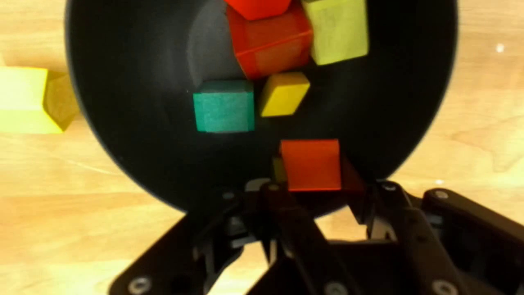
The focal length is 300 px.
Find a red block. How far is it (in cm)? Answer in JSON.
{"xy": [312, 166], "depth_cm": 16.1}
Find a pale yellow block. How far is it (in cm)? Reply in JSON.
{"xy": [341, 33], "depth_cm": 14.6}
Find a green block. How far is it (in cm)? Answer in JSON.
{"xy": [224, 110], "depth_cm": 16.7}
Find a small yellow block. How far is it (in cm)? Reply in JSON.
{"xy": [285, 94], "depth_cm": 17.2}
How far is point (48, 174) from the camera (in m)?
0.231
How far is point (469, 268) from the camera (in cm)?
11.1
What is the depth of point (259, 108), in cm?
19.2
